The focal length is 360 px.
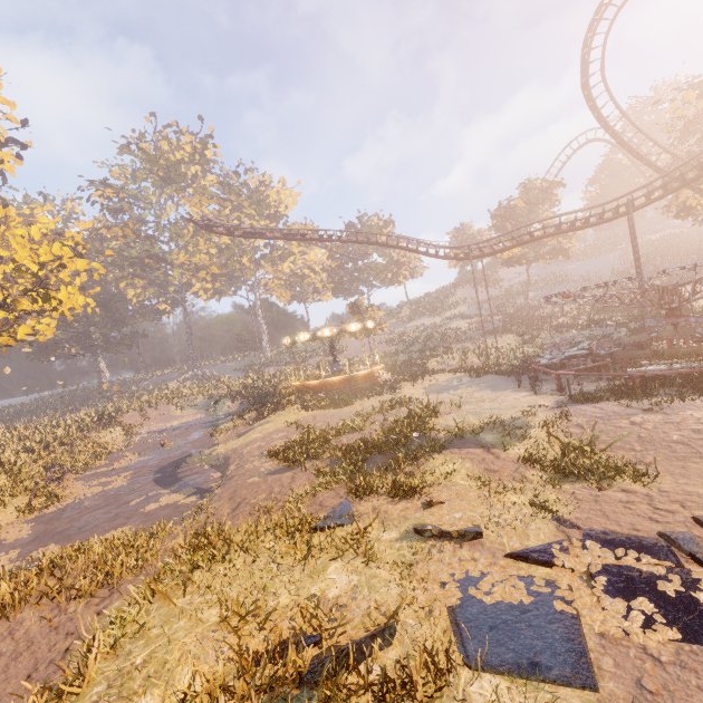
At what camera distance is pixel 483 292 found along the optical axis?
65848mm

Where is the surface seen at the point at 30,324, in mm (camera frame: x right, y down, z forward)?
(-18085, -1522, 20076)

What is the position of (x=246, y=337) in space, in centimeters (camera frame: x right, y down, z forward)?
(-1888, -244, 6383)

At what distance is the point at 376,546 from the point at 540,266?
7836 centimetres

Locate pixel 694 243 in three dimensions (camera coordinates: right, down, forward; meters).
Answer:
(49.84, -15.59, 52.16)

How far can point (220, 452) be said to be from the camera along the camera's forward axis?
55.5 feet

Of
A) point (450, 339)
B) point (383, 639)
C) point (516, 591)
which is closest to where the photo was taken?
point (383, 639)

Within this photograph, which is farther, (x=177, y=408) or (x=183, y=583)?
(x=177, y=408)

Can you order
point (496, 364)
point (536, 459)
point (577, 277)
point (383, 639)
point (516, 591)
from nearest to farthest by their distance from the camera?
point (383, 639)
point (516, 591)
point (536, 459)
point (496, 364)
point (577, 277)

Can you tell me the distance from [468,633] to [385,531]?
270cm

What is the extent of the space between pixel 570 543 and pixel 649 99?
3755 inches

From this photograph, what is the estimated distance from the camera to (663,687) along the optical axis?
3.53 m

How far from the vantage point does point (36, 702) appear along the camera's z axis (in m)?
3.85

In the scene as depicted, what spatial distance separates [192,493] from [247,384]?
76.8 feet

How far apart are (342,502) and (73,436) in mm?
27821

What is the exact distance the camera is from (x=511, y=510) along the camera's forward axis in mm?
6739

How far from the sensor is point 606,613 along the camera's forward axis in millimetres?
4413

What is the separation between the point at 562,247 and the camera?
42580mm

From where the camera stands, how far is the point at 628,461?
8.29 meters

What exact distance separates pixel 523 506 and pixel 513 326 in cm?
3745

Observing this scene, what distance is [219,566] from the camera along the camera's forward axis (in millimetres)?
5943

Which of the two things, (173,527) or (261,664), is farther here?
(173,527)

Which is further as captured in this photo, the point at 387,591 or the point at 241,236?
the point at 241,236
